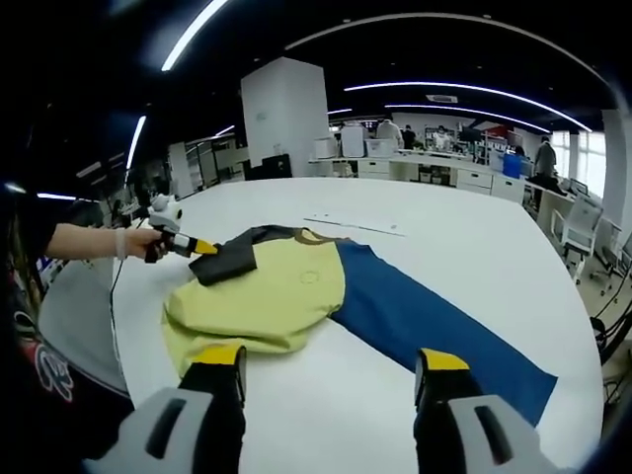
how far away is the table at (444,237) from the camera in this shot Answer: Around 0.412 m.
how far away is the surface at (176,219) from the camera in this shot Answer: Around 0.367 m.
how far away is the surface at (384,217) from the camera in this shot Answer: Around 0.536 m.
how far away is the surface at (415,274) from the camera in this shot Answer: Around 0.314 m.
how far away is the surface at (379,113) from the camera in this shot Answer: Around 5.023 m.
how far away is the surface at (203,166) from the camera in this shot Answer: Around 4.911 m.
